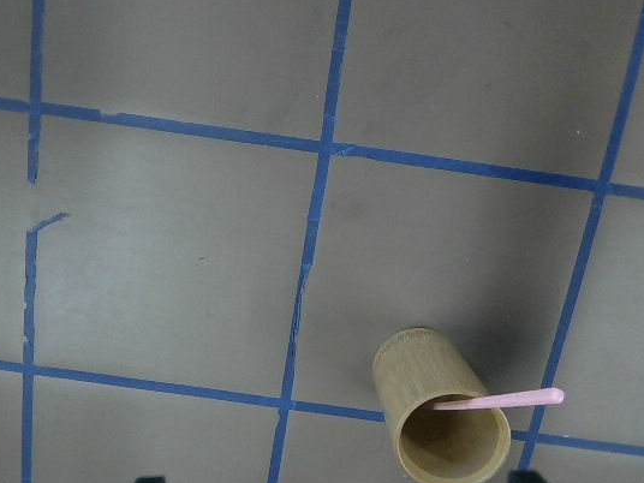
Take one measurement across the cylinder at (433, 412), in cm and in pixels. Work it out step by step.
Actual span ≈ 14.4 cm
Edge pixels: (384, 343), (483, 482)
Span in pixels = sqrt((483 - 384)^2 + (482 - 343)^2) = 171 px
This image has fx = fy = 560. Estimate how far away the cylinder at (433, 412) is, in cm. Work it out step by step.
Distance = focal length * actual span / span in pixels = 560 * 14.4 / 171 = 47.2 cm
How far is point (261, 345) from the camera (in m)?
0.516
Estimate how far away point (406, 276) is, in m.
0.497
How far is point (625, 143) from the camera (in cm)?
46.4
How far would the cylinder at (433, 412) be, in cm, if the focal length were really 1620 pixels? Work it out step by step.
Distance = focal length * actual span / span in pixels = 1620 * 14.4 / 171 = 136.4 cm
